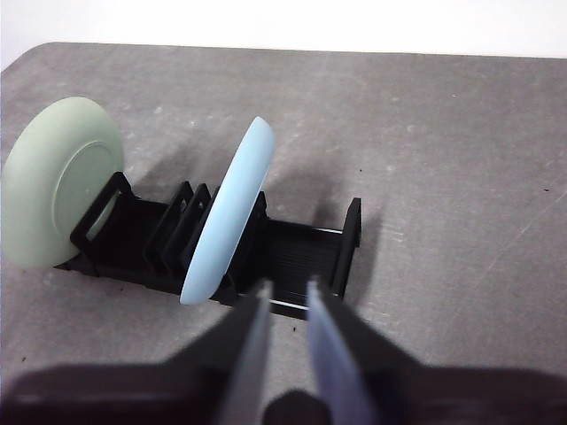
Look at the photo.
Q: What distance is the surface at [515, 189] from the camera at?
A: 49.6 centimetres
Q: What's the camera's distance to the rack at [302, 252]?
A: 47.4 centimetres
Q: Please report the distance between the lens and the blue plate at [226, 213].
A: 30.6 centimetres
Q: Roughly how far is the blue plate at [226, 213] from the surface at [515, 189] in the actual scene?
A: 37.9 centimetres
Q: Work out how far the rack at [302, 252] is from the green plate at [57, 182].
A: 26.7 centimetres
